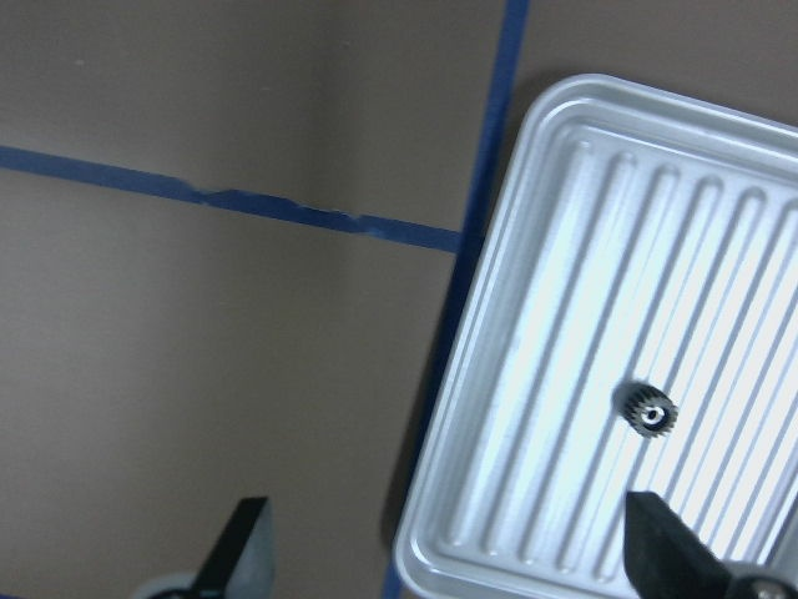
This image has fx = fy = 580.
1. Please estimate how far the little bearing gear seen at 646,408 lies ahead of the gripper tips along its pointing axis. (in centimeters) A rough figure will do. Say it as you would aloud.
eleven centimetres
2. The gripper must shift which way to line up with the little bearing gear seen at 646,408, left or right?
right
